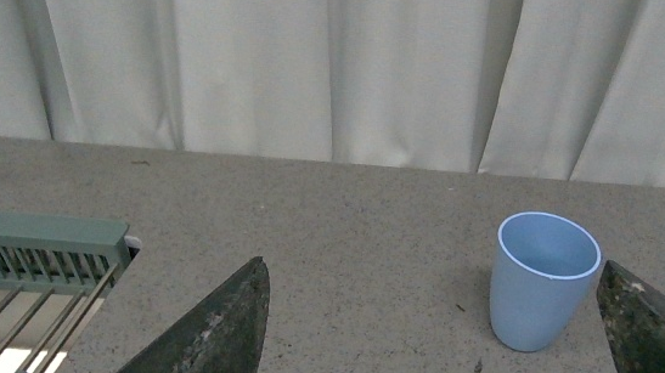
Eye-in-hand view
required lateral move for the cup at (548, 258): right
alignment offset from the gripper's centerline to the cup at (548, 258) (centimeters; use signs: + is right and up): (13.6, -19.8)
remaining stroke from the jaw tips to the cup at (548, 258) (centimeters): 25.9
